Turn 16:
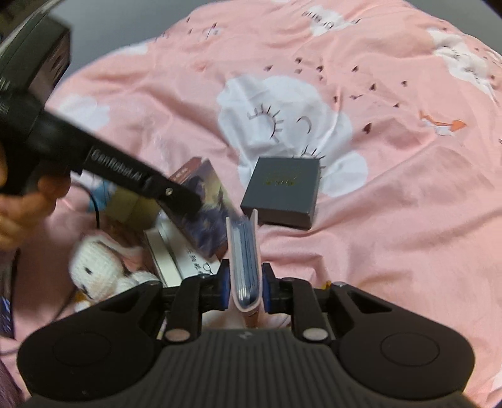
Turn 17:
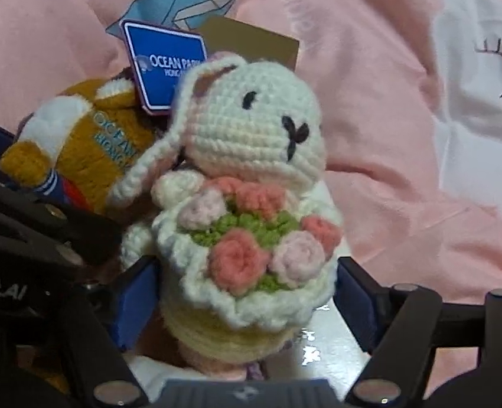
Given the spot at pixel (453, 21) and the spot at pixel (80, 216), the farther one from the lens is the spot at pixel (453, 21).
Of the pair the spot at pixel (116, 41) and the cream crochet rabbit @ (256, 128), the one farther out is the spot at pixel (116, 41).
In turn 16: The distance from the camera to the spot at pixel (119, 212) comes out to 26.1 centimetres.
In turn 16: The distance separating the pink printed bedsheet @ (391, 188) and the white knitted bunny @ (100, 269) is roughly 29.4 centimetres.
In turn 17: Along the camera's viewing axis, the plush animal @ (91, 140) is 14.7 centimetres out.
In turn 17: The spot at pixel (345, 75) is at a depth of 27.6 centimetres.
